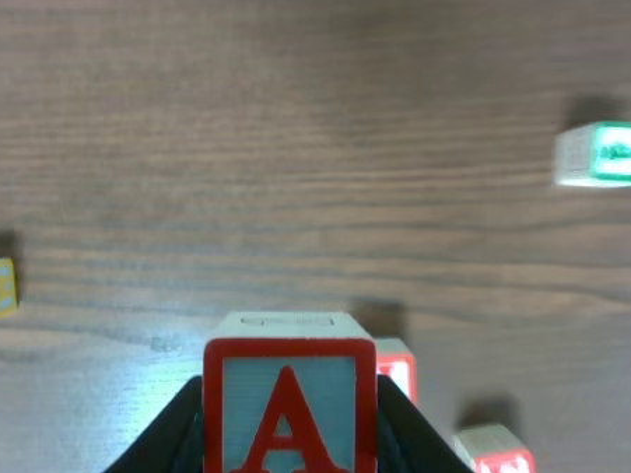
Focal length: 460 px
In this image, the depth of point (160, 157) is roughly 25.0 centimetres.
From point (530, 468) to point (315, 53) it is 24.8 centimetres.
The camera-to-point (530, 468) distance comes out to 24.1 centimetres.
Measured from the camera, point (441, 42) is 25.5 centimetres away.
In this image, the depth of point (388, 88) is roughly 25.5 centimetres.
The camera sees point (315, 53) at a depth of 25.2 centimetres.
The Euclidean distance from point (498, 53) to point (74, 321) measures 28.2 centimetres.
